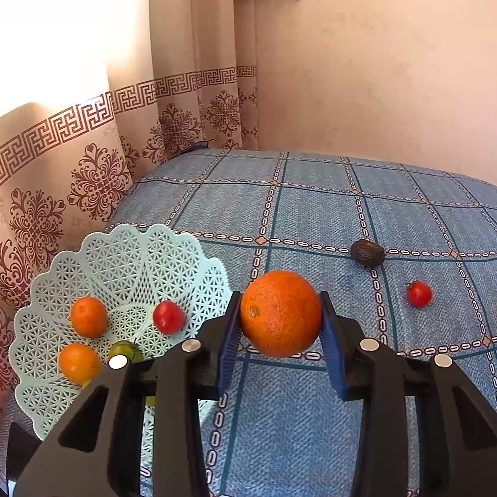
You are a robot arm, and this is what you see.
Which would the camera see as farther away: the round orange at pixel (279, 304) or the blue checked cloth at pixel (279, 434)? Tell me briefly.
The farther one is the blue checked cloth.
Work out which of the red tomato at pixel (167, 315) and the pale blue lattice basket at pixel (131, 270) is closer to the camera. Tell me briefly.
The red tomato is nearer.
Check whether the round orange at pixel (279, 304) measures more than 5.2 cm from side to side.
No.
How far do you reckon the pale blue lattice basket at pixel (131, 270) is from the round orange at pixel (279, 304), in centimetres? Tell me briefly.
Best guess: 18.4 cm.
